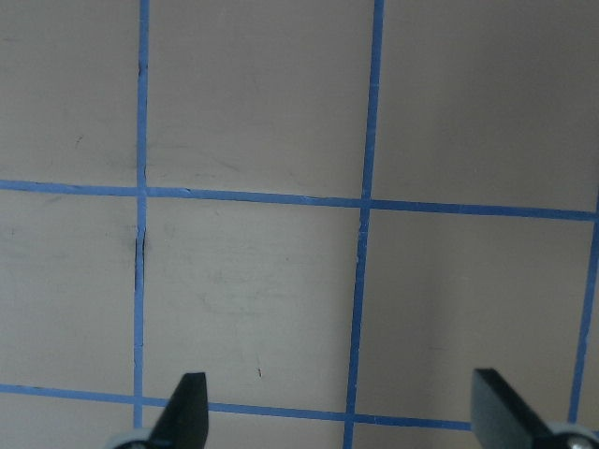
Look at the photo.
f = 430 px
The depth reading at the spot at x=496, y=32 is 429 mm.
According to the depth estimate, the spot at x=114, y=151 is 462 mm from the camera.
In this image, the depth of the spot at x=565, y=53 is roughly 428 mm.
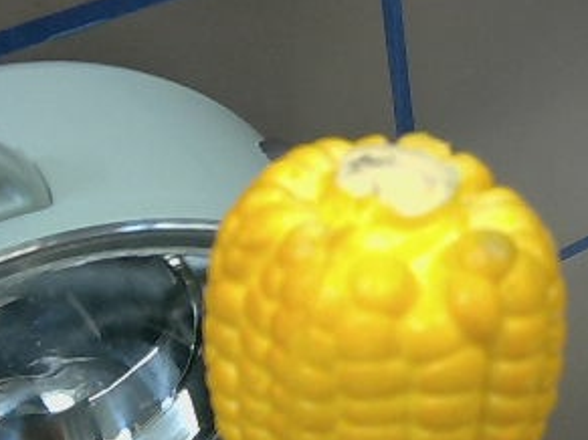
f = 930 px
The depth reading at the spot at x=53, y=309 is 382 mm.
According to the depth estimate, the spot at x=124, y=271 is 387 mm from the camera.
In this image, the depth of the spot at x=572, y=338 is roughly 607 mm.
